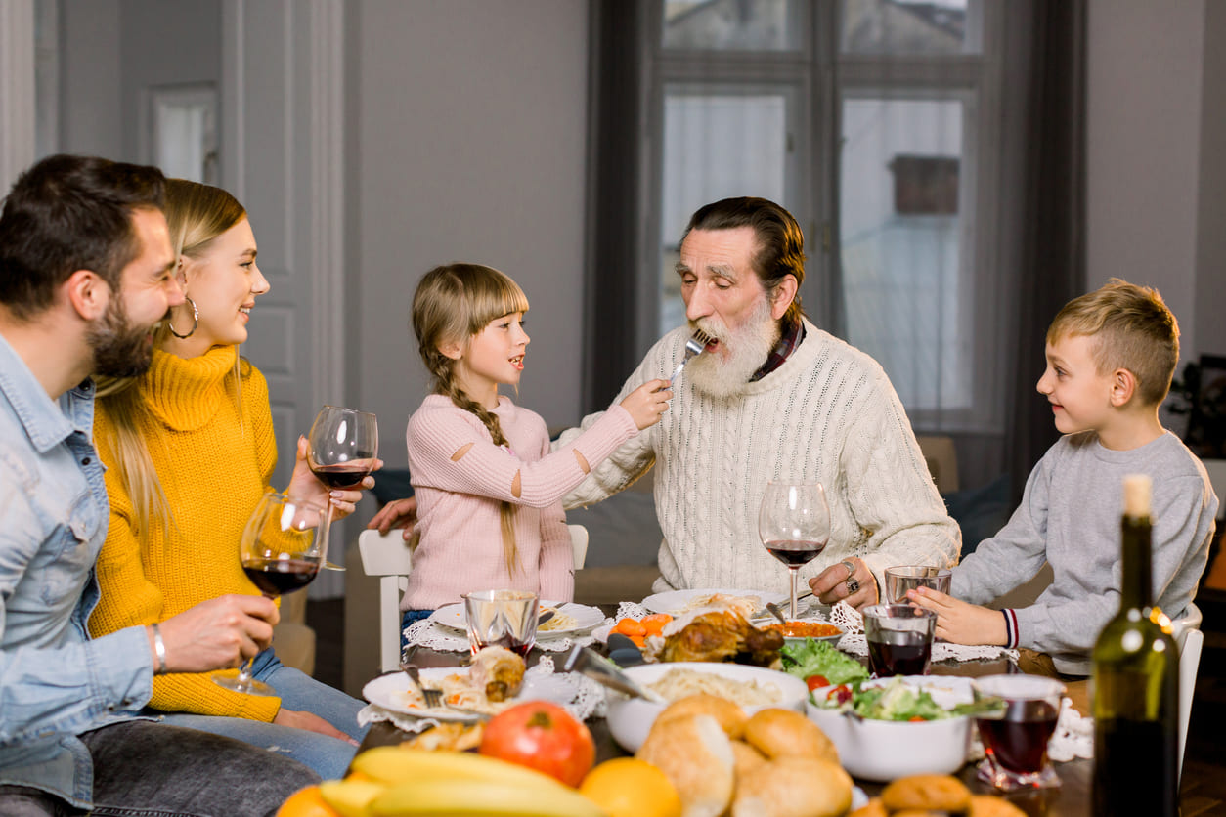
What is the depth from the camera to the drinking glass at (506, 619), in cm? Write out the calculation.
Opposite edges: (467, 623), (538, 623)
Physical size across the view ~ 8.5 cm
Size in pixels = 538 - 467 = 71 px
Focal length ~ 1150 px
Depth = focal length * physical size / size in pixels = 1150 * 8.5 / 71 = 137.7 cm
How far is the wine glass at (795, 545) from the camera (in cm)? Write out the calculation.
Opposite edges: (799, 481), (792, 618)
Physical size across the view ~ 18.1 cm
Size in pixels = sqrt((799 - 792)**2 + (618 - 481)**2) = 137 px
Depth = focal length * physical size / size in pixels = 1150 * 18.1 / 137 = 151.9 cm
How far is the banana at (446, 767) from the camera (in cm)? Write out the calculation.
Opposite edges: (352, 769), (540, 773)
Physical size across the view ~ 14.5 cm
Size in pixels = sqrt((540 - 352)**2 + (773 - 769)**2) = 188 px
Depth = focal length * physical size / size in pixels = 1150 * 14.5 / 188 = 88.7 cm
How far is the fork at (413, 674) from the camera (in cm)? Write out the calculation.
Opposite edges: (401, 659), (442, 706)
Physical size across the view ~ 6.8 cm
Size in pixels = sqrt((442 - 401)**2 + (706 - 659)**2) = 62 px
Depth = focal length * physical size / size in pixels = 1150 * 6.8 / 62 = 126.1 cm
